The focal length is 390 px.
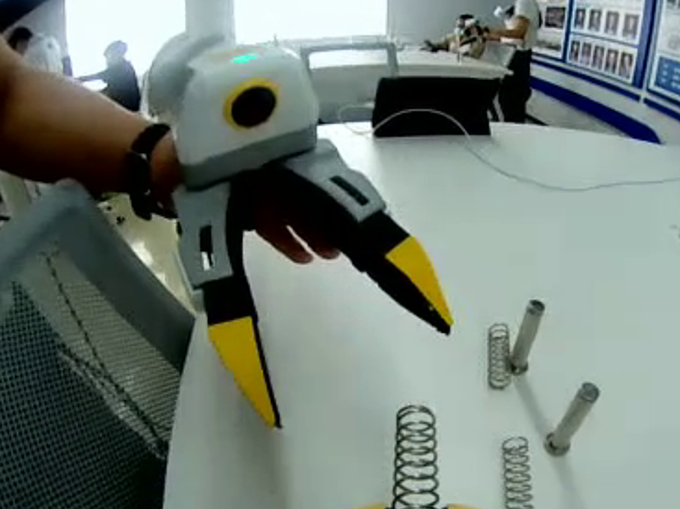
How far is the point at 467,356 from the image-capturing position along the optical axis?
26.0 cm

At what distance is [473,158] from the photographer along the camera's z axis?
1.985 ft

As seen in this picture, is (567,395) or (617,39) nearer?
(567,395)

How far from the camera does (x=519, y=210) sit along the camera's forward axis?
445 mm

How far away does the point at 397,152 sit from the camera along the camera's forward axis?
2.082 ft

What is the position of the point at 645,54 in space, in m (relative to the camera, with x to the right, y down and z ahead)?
(2.115, -1.669, 1.985)

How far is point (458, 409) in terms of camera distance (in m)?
0.22

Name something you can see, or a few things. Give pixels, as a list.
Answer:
- mesh chair (21,421)

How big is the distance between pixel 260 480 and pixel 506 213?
38.9 centimetres

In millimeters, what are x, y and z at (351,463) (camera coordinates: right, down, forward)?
(3, 118, 200)

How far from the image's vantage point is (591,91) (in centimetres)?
277.8

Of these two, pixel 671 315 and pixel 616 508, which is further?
pixel 671 315

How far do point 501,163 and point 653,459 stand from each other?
1.672 ft

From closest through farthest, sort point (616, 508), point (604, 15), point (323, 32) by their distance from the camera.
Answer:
1. point (616, 508)
2. point (604, 15)
3. point (323, 32)

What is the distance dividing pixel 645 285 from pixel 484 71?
2.10 metres

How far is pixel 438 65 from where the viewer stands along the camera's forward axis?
2004 millimetres

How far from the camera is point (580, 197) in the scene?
47.9 centimetres

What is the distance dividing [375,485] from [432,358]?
0.10 m
